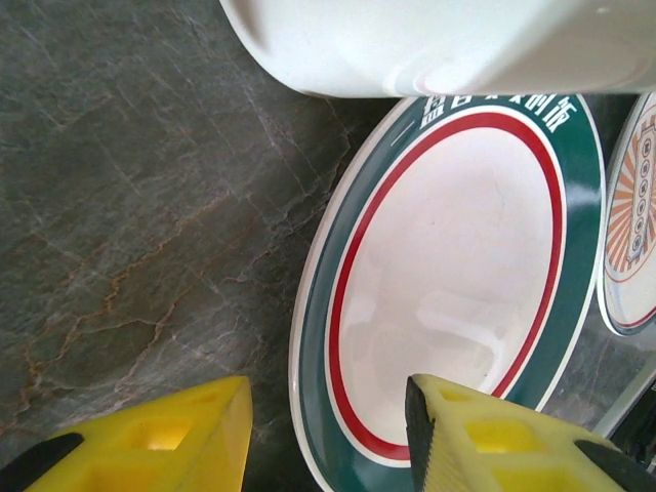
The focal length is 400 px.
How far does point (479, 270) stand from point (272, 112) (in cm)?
11.7

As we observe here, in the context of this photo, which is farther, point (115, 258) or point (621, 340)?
point (621, 340)

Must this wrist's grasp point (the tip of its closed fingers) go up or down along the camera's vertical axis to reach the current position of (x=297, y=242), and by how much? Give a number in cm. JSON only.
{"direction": "up", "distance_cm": 3.6}

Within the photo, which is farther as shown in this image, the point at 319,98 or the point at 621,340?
the point at 621,340

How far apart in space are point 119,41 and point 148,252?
47 millimetres

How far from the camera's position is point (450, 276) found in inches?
6.54

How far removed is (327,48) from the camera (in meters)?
0.080

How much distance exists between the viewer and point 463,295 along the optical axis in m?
0.175

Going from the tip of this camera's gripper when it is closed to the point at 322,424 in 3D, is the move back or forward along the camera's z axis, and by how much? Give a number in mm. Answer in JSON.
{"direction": "forward", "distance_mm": 35}

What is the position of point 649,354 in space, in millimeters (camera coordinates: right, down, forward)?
(292, 96, 357)

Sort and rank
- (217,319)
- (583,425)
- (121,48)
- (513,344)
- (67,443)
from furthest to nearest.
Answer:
1. (583,425)
2. (513,344)
3. (217,319)
4. (121,48)
5. (67,443)

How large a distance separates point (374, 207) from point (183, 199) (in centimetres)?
5.7

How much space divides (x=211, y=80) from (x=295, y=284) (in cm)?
6.2

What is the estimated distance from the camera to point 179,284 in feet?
0.344

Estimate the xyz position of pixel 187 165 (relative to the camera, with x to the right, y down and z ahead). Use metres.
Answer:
(-0.034, -0.020, 0.099)

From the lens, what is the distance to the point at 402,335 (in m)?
0.157

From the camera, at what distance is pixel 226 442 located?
0.249 ft

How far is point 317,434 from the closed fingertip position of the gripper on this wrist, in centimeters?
4.1

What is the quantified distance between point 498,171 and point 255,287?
0.112 meters

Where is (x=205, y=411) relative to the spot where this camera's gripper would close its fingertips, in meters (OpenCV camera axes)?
(-0.023, -0.004, -0.019)

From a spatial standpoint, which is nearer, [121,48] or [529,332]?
[121,48]

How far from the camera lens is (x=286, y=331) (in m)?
0.128

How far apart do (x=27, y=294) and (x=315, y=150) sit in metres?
0.080

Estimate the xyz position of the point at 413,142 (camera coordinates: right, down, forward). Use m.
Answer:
(0.028, -0.033, 0.126)

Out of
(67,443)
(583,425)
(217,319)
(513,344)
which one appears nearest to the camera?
(67,443)

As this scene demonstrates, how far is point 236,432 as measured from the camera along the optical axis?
3.28 inches

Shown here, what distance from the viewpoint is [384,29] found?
64mm
